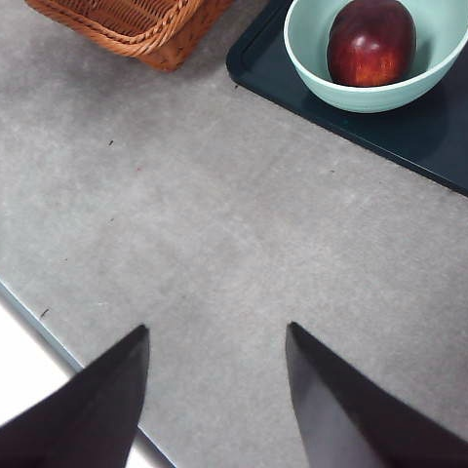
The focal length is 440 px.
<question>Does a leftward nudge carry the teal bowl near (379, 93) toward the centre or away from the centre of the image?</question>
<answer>toward the centre</answer>
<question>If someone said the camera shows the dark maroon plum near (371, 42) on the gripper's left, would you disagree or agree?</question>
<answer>disagree</answer>
